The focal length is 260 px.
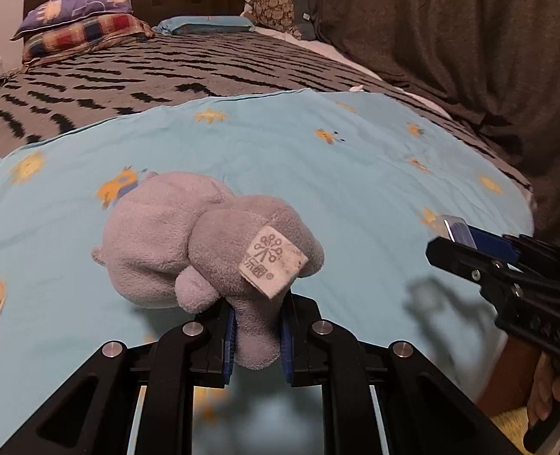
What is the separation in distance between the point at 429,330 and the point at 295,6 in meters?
1.71

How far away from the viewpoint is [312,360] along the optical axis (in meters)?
0.07

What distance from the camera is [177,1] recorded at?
1099 mm

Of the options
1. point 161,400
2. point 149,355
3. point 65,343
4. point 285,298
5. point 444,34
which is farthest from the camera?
point 444,34

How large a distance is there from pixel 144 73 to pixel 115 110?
0.25m

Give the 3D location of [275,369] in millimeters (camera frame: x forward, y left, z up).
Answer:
(157, 2, -93)

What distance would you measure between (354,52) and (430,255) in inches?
49.33

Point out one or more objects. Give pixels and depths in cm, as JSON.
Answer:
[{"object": "zebra blanket", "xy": [172, 77], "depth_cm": 50.6}, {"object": "grey plush toy", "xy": [198, 249], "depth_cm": 8.6}]

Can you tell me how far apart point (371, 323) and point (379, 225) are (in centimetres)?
10.8

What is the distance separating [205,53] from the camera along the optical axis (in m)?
0.73

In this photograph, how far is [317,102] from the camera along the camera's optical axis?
47.2 cm

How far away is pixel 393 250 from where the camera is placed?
0.768 feet

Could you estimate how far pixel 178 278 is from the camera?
0.09 metres

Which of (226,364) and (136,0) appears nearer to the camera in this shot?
(226,364)

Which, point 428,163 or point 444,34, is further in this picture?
point 444,34

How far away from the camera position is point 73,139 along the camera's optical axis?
29.6 cm

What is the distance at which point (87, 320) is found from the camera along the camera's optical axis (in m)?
0.15

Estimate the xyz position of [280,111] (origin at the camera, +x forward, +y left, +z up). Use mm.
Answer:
(415, -4, 194)
